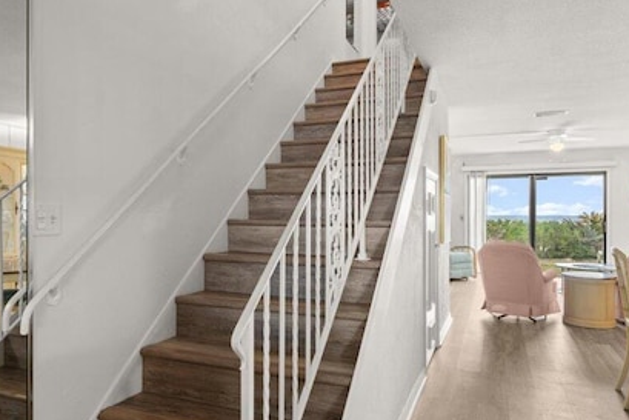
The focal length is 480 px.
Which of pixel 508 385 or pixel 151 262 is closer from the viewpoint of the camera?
pixel 151 262

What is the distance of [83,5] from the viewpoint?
186cm

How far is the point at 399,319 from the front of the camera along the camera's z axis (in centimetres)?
253

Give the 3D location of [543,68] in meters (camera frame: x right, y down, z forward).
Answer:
(1.69, -1.05, 3.56)

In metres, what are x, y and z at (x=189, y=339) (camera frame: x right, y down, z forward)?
(-0.61, 0.64, 2.32)

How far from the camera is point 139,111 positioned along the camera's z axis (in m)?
2.15

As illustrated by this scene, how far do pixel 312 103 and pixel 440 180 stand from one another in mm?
1293

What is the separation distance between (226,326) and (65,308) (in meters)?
0.76

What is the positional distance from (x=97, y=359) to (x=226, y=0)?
2.15 meters

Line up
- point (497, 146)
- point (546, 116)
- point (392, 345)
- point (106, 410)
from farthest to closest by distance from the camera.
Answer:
point (497, 146) > point (546, 116) > point (392, 345) > point (106, 410)

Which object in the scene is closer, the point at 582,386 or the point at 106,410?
the point at 106,410

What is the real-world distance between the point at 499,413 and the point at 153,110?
268 centimetres

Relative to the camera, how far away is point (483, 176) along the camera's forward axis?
943 centimetres

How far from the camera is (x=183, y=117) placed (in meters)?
2.47

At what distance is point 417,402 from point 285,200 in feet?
5.17

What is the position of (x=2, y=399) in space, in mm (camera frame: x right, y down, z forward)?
(-1074, 650, 1601)

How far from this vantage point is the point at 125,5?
2.09m

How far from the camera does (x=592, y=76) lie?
12.3 ft

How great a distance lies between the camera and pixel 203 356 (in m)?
2.03

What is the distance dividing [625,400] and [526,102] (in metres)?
2.79

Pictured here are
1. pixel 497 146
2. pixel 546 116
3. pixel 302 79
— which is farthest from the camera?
pixel 497 146

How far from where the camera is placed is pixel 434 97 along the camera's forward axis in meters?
3.56

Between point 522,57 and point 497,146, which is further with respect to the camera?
point 497,146
